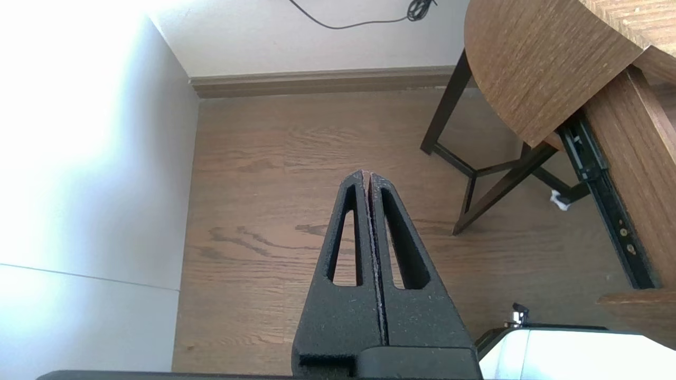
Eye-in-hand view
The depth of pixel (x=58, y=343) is 44.6 cm.
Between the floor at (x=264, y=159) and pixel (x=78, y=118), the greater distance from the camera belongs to the floor at (x=264, y=159).
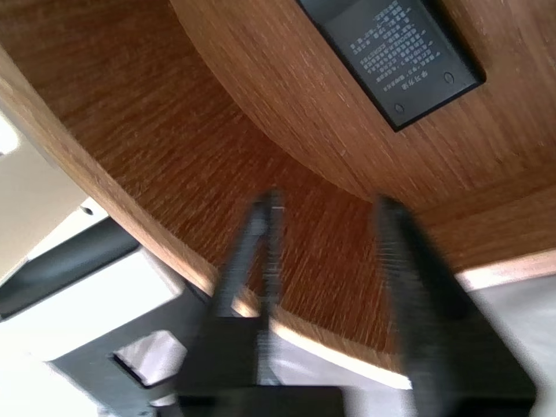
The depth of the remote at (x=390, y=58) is 18.1 cm.
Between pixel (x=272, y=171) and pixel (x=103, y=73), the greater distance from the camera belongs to pixel (x=272, y=171).
